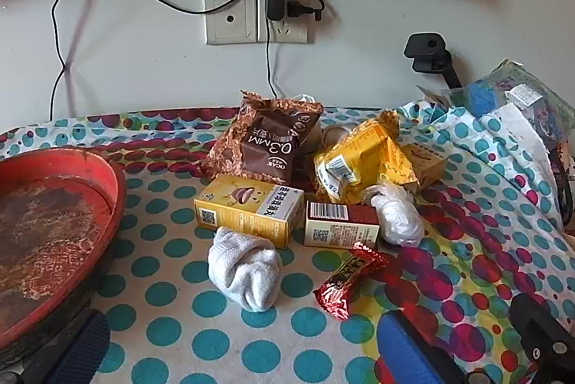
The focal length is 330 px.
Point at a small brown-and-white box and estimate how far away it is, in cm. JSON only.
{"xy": [341, 224], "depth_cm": 25.8}
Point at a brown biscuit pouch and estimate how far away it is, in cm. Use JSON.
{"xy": [264, 149], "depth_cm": 33.3}
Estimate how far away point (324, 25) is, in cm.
48.3
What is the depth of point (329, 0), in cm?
45.6
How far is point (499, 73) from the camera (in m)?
0.448
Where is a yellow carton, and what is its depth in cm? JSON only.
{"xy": [248, 210], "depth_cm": 27.2}
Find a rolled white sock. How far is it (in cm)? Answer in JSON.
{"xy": [248, 269], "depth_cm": 21.5}
